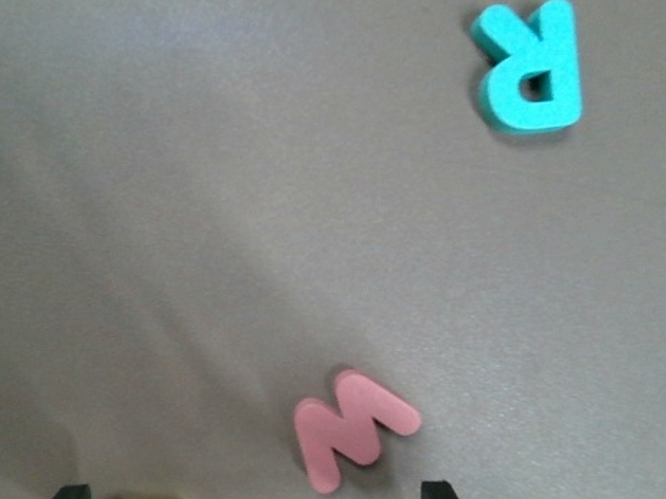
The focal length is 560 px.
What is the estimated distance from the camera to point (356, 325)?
6.30 inches

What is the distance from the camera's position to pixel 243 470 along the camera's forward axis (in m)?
0.156

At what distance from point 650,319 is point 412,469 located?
8.4cm

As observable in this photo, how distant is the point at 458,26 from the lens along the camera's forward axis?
0.538ft

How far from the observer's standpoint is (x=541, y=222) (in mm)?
166

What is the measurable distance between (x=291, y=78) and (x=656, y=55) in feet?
0.347

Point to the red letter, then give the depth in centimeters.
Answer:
(356, 427), 15.3 centimeters

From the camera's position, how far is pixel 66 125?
15.2 cm

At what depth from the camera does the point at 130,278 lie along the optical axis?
0.153 metres

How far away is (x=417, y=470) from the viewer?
0.530 ft

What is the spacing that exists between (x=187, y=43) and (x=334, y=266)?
0.244 feet

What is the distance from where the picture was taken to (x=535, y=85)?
0.166m

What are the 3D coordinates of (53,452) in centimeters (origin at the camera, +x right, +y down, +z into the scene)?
(-8.0, 5.8, 15.0)

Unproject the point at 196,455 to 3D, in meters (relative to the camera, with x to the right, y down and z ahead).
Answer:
(-0.040, 0.059, 0.155)

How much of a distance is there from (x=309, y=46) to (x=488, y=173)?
6.2 cm
